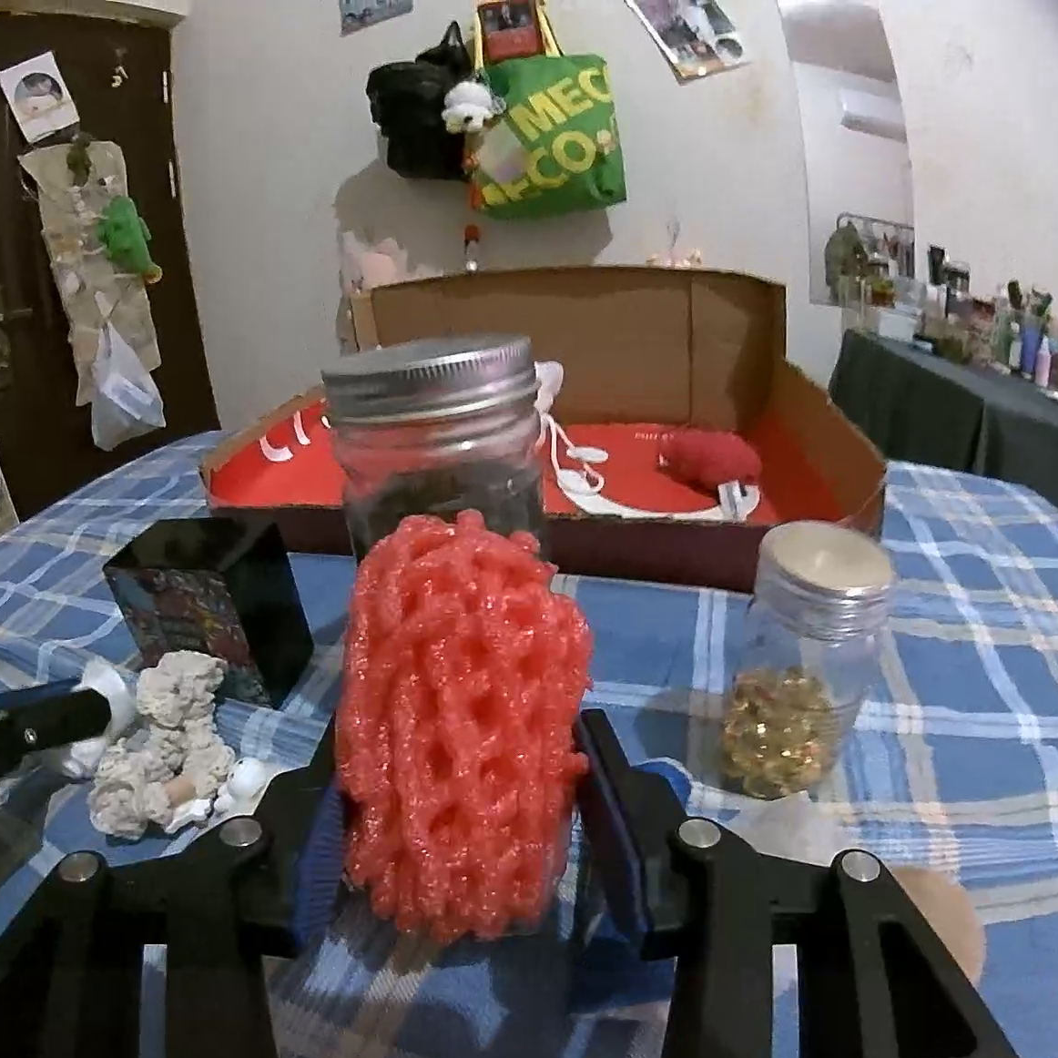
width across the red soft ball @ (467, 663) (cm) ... 4.1
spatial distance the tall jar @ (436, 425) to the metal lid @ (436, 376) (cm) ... 1.1
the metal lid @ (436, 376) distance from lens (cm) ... 11.9
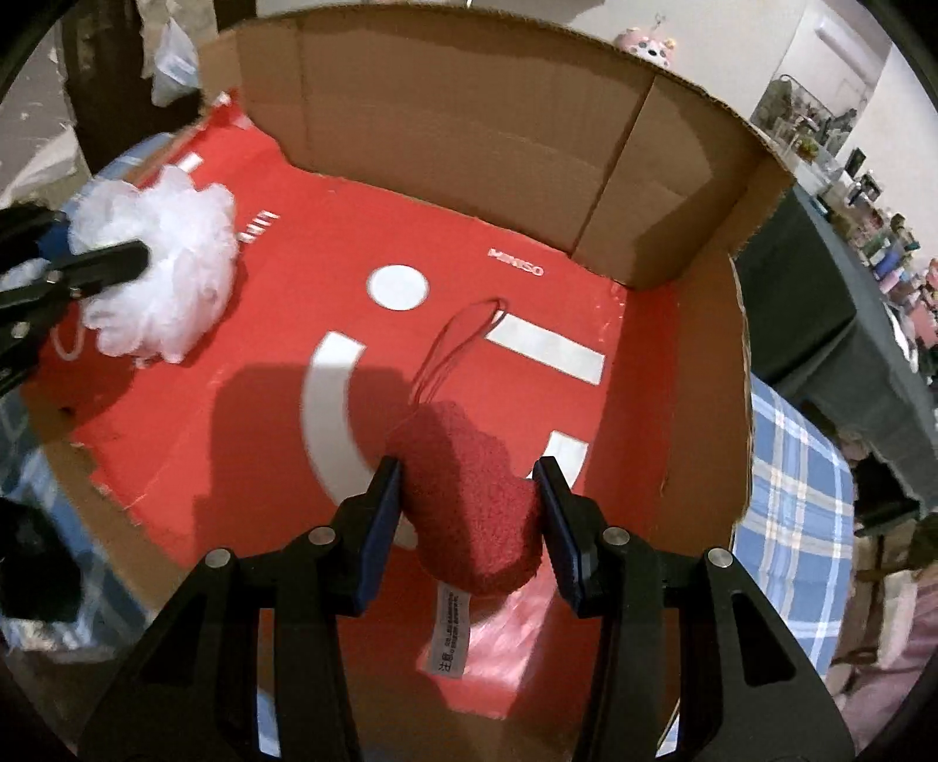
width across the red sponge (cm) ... 3.7
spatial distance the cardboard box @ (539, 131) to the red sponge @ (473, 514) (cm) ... 18.5
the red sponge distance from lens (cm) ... 9.6
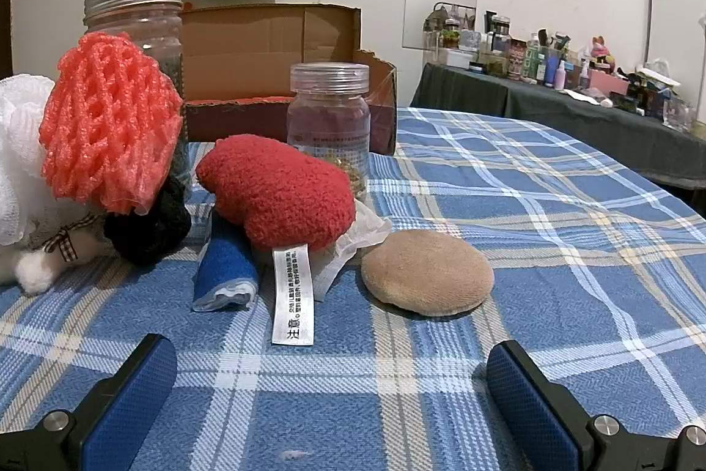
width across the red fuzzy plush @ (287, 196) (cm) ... 4.0
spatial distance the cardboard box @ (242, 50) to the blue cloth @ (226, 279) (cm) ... 45.3
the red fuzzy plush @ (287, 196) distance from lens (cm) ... 12.8
